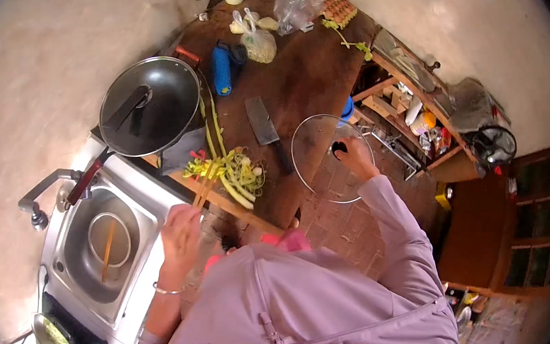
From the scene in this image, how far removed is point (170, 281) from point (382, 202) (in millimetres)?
407

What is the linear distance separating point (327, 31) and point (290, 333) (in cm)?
112.5

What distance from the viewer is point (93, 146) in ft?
1.674

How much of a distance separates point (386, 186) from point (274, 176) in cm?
35.1

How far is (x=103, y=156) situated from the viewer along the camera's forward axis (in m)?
0.447

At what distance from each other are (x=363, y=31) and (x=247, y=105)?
89.3 centimetres

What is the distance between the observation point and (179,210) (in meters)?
0.293

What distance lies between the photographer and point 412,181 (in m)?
1.724

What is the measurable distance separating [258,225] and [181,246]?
0.358 meters

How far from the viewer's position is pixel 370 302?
0.207 meters

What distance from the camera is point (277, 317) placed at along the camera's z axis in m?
0.216

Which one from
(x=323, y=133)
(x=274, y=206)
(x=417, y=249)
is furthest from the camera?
(x=323, y=133)

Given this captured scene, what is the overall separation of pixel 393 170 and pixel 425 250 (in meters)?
1.665

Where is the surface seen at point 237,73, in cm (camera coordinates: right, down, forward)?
(-13.2, -35.4, 69.2)

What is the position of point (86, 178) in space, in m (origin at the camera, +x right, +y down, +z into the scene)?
(-0.525, 0.015, 0.415)

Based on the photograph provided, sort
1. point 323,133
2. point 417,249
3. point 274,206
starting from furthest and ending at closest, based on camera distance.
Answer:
1. point 323,133
2. point 274,206
3. point 417,249

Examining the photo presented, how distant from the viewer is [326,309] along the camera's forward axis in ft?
0.696

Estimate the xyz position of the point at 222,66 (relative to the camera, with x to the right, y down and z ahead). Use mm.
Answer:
(-171, -353, 629)

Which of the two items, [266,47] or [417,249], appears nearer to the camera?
[417,249]

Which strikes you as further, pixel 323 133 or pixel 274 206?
pixel 323 133

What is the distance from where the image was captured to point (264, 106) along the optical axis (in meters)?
0.686

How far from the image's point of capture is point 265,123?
669 millimetres
